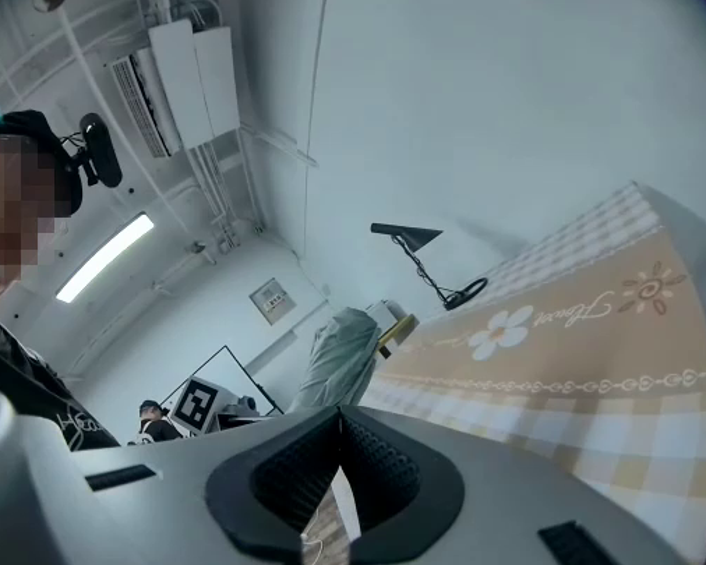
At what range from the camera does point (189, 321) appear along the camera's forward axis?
2461 mm

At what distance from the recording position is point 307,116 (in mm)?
1239

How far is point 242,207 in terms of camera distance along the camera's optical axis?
2.741 meters

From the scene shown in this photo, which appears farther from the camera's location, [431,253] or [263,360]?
[263,360]

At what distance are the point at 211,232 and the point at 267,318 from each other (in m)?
1.477

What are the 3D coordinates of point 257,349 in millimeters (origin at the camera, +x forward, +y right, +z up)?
(2607, -1301, -898)

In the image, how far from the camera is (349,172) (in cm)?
133.5

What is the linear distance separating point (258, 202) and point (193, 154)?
3.911 feet

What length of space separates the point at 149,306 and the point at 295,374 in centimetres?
243.0

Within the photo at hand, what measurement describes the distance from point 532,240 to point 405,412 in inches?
33.07

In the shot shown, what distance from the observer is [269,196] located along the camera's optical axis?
8.186 feet

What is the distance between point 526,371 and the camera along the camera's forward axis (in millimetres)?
275

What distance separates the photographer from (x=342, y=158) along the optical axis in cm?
129.0

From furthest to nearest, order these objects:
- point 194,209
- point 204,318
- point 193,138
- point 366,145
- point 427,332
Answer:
point 204,318
point 194,209
point 193,138
point 366,145
point 427,332

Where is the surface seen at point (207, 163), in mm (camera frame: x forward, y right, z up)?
(1809, -1500, 1286)

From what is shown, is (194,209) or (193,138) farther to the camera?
(194,209)

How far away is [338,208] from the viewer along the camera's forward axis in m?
1.682

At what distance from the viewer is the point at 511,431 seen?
20.5 centimetres

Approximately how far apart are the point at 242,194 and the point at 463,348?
3078mm

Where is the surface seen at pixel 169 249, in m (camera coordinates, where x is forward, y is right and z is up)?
(2.264, -2.434, 0.507)

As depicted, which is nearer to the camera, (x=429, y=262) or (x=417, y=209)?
(x=417, y=209)

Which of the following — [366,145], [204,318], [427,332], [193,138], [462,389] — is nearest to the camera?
[462,389]

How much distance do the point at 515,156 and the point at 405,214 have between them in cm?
66.7
